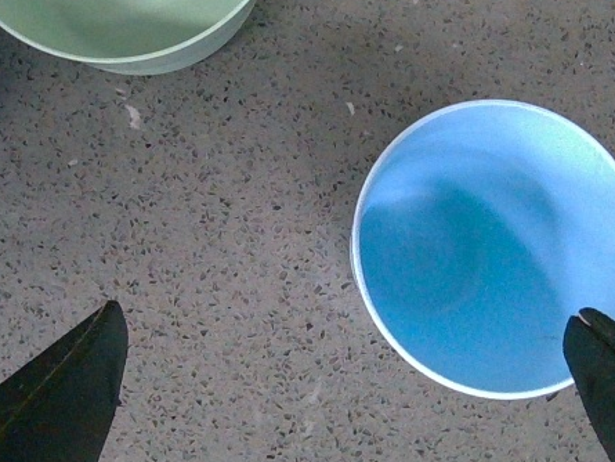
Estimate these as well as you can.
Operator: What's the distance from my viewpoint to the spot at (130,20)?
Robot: 22.4 centimetres, roughly.
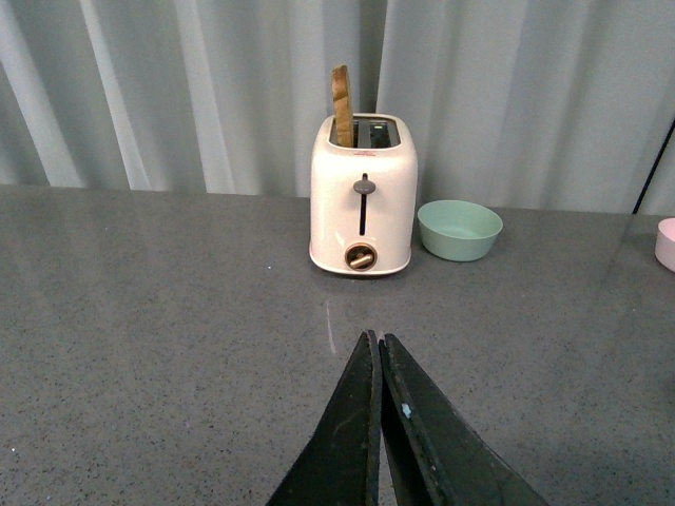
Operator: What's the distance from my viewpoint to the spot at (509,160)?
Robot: 71.3 centimetres, roughly.
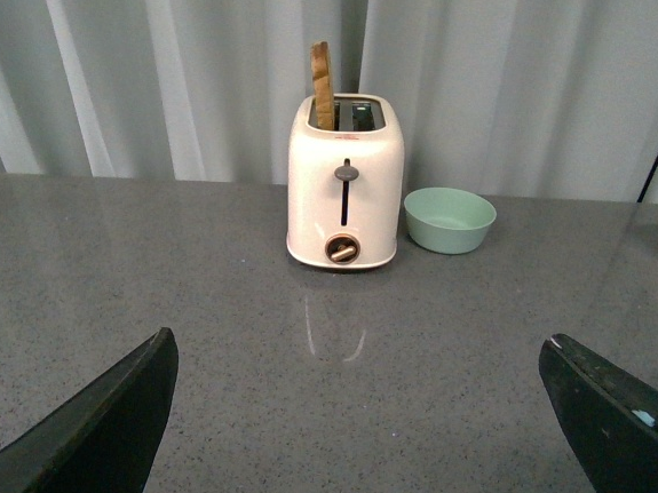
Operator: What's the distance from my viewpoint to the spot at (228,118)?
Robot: 72.9 centimetres, roughly.
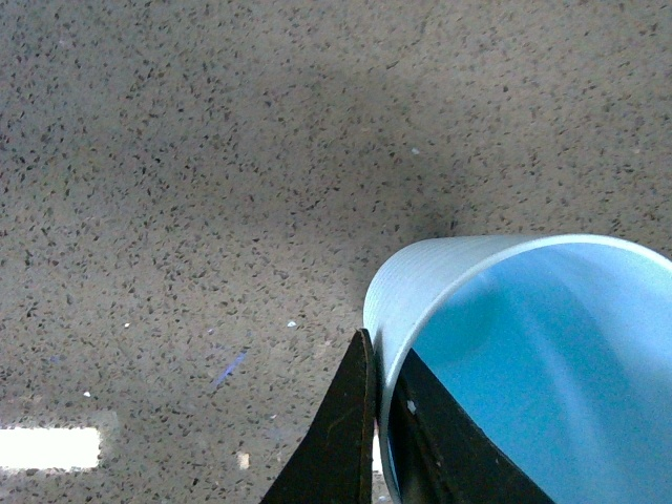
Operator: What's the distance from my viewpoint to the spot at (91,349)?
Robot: 17.8 centimetres, roughly.
